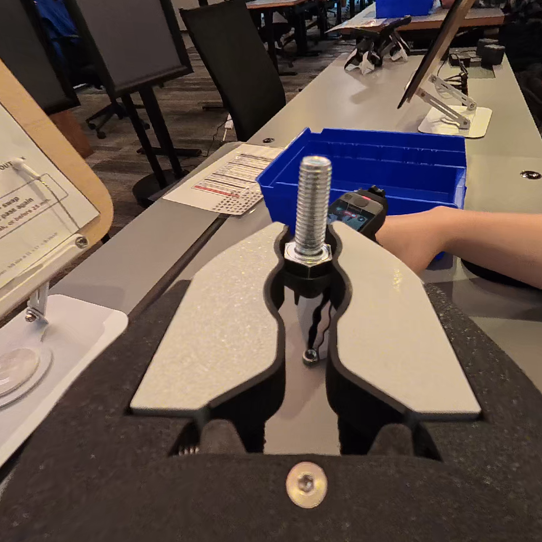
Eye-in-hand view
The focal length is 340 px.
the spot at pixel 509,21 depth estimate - 148.0cm
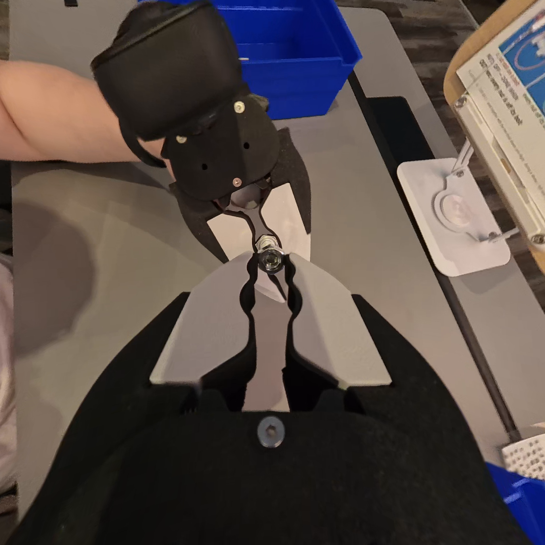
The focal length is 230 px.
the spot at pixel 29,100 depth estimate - 23.2cm
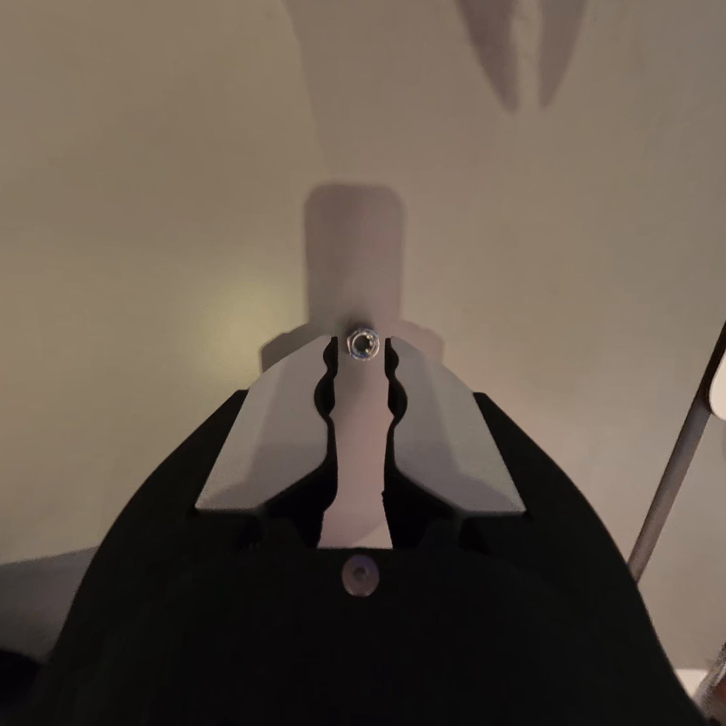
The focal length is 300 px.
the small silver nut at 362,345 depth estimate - 15.2cm
